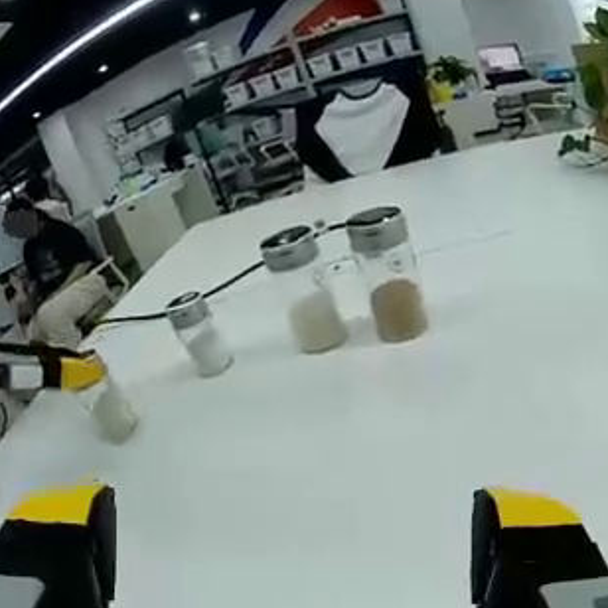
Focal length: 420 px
Along its longest axis, the seasoning bottle at (374, 229) measures 13.0 centimetres.
In reality, the seasoning bottle at (374, 229) is 4.9 centimetres wide.
The distance between the lens and the seasoning bottle at (374, 229) is 35.7 centimetres.
